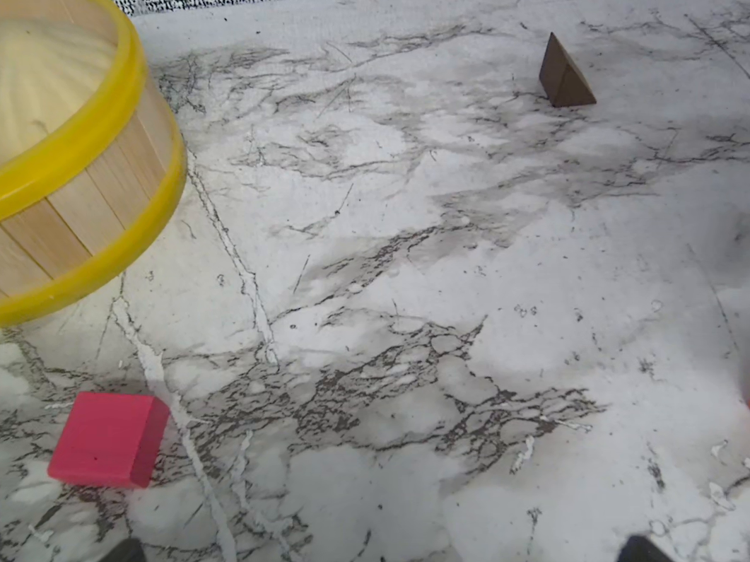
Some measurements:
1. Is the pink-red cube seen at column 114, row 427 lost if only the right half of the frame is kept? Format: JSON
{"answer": "yes"}
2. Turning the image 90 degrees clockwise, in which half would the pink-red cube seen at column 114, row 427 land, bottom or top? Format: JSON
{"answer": "top"}
